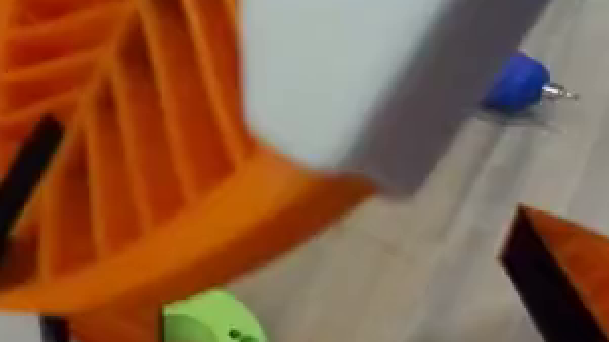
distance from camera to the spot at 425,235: 47 cm.
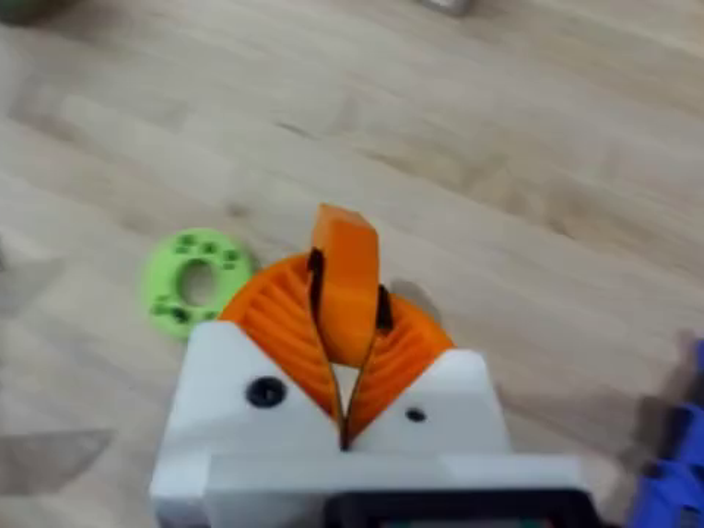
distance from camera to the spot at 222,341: 16 cm.
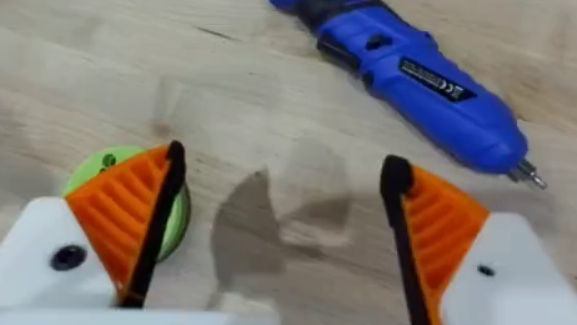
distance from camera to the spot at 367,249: 32 cm.
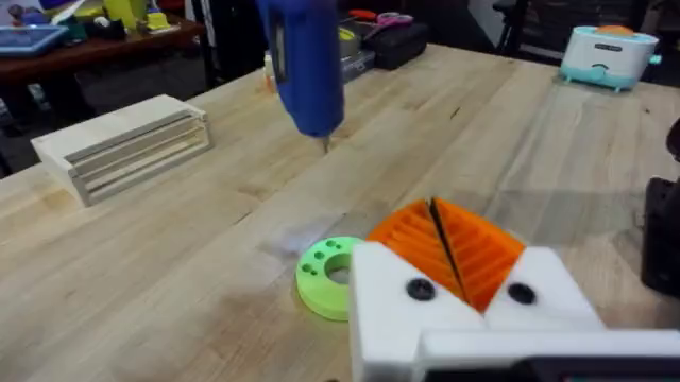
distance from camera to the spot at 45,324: 33 cm.
